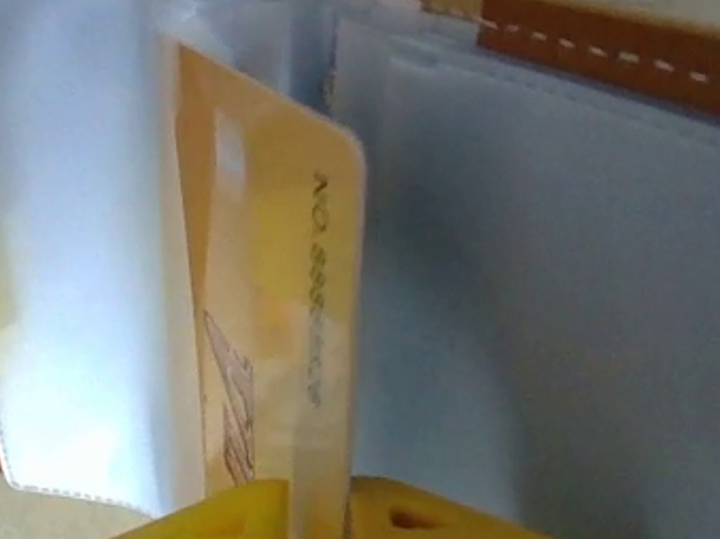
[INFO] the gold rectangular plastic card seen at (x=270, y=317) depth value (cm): 9
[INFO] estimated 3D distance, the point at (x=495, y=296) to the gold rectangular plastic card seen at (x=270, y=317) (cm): 2
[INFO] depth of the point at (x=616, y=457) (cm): 8
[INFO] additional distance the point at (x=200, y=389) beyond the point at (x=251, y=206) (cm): 3
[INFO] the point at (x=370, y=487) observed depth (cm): 9
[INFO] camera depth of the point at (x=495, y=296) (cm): 8
